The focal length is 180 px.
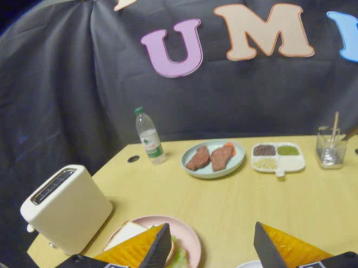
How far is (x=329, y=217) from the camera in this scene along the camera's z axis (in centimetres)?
21.5

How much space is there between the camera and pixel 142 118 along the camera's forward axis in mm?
573

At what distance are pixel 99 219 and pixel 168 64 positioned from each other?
0.711 metres

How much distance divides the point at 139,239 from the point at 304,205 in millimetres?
351

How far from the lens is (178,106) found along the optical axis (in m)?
0.818

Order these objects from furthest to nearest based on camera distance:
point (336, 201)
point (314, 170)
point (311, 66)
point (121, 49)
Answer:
point (121, 49)
point (311, 66)
point (314, 170)
point (336, 201)

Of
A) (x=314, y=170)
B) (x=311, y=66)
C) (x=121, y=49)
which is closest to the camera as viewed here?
(x=314, y=170)

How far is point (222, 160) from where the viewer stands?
501 mm

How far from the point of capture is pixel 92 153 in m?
0.871

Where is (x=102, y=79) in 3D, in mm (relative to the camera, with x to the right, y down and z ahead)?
(-427, -350, 857)

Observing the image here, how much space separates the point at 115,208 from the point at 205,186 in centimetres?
26.0

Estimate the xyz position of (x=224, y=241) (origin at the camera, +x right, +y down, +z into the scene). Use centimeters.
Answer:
(7.2, 22.0, 25.2)

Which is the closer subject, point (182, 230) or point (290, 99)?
point (182, 230)

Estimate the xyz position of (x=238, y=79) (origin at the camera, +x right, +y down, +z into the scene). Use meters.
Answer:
(0.221, -0.258, 0.645)

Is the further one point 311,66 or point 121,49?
point 121,49

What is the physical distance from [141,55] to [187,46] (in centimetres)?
23.4

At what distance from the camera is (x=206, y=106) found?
2.487 feet

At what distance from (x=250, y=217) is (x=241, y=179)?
0.142 meters

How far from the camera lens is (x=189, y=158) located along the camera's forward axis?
572mm

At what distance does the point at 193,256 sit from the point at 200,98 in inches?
26.49

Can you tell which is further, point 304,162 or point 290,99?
point 290,99

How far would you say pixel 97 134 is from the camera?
89.9cm

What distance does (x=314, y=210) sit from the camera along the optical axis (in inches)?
9.74
